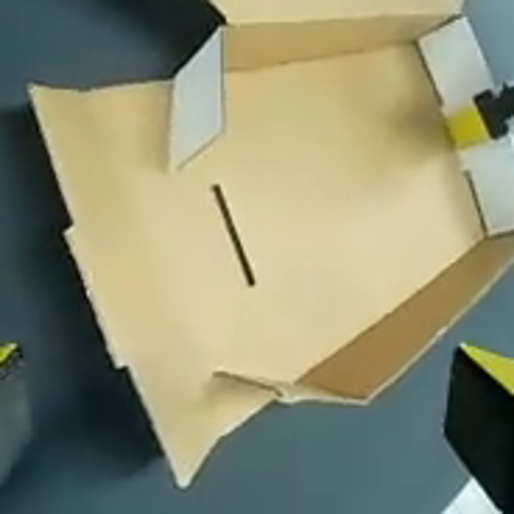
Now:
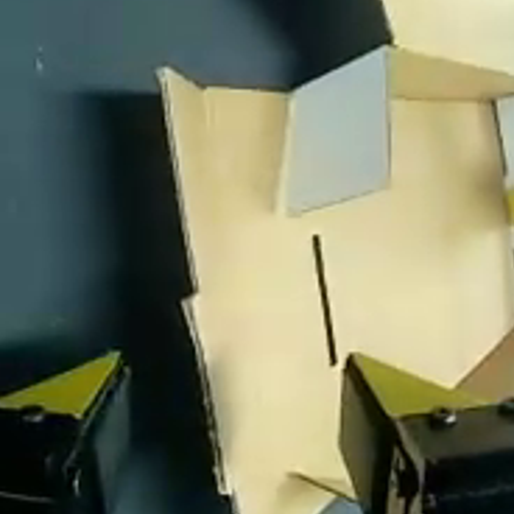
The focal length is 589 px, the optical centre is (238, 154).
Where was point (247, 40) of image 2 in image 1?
[122, 44]
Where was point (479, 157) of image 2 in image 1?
[401, 95]
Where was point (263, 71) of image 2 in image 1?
[142, 66]
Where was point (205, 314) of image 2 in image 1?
[89, 246]
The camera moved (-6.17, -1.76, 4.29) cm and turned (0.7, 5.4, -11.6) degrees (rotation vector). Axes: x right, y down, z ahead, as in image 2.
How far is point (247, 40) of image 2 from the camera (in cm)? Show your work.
Same point in image 1: (122, 44)
Lens distortion: small
Corrected for the turn = (122, 44) rotated by (-0.7, -5.4, 11.6) degrees = (88, 22)
Parallax in x = 88 − 247 = -159 px
Pixels from centre = 88 − 238 = -150 px
Depth = (focal length × move right − pixels from centre × move ahead) / parallax = (589 × (-6.17) − (-150) × 4.29) / (-159) = (-3634.13 − (-643.5)) / (-159) = -2990.63 / (-159) = 18.8 cm
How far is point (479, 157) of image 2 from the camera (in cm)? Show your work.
Same point in image 1: (401, 95)
Lens distortion: too large to triangulate
Depth by eye ≈ 29.3 cm
